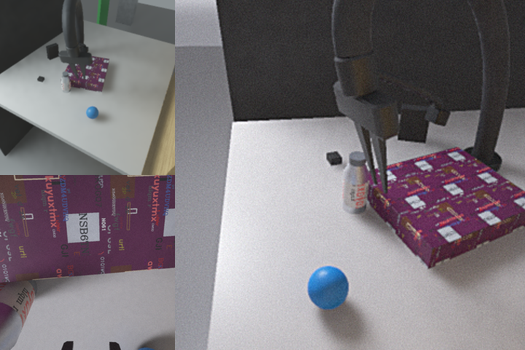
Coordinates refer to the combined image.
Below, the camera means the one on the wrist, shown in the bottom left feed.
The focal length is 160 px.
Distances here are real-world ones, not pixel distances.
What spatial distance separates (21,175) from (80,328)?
19.5cm

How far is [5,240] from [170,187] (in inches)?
5.76

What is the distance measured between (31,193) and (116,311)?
180 mm

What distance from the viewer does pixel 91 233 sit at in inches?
5.56

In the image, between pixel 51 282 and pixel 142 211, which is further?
pixel 51 282

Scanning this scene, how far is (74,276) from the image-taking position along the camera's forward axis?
0.203 metres

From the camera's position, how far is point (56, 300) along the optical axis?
8.29 inches

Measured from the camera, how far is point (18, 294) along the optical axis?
152 mm

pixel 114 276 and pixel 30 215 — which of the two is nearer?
pixel 30 215

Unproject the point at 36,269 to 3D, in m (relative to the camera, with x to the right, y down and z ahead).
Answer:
(-0.047, 0.006, 0.147)

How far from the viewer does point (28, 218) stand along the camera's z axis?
0.434 ft

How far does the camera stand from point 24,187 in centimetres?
12.5

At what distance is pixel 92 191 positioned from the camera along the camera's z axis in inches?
5.14

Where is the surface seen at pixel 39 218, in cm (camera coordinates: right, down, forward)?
(-4.0, -3.6, 13.3)

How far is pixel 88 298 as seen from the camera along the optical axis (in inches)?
8.44
